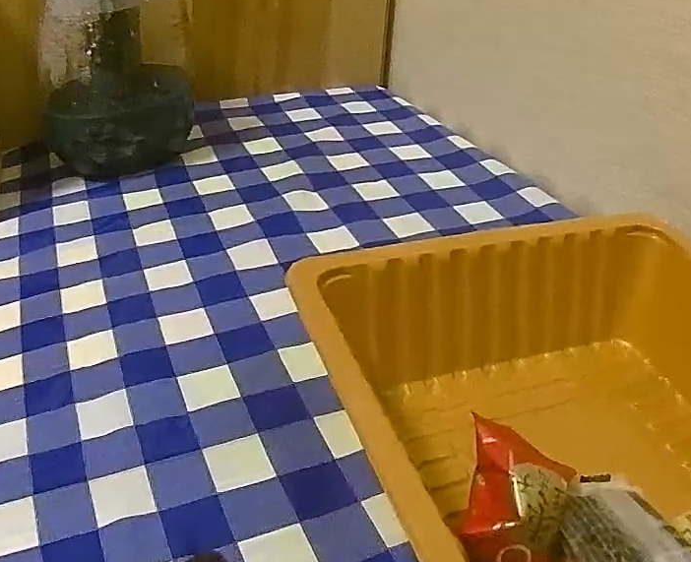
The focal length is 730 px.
Question: What is the depth value of pixel 125,279? Roughly is fine.
Answer: 441 millimeters, roughly.

Question: i need the depth for the orange tray at 644,311
Roughly is fine.
Answer: Maybe 374 millimeters.

Question: Looking at this photo, is the snacks at 585,547 farther from the camera than pixel 643,457?
Answer: No.

